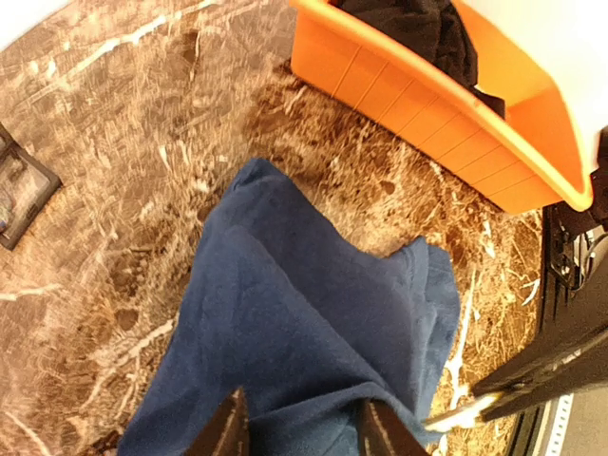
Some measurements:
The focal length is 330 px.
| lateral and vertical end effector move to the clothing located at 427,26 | right by 5.6 in, up by 6.9 in |
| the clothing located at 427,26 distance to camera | 11.6 in |
